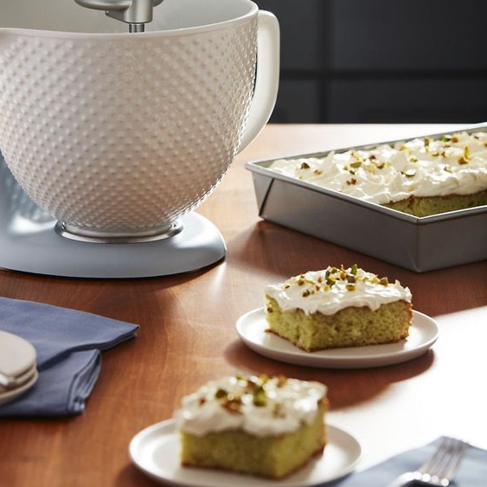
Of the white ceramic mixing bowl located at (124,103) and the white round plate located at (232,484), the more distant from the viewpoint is the white ceramic mixing bowl.
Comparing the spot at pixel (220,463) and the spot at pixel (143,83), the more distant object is the spot at pixel (143,83).
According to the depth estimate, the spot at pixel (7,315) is 1.6 m from the camera.
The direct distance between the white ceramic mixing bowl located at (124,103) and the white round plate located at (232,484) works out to 0.4 m.
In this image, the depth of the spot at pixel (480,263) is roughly 1.7 m.
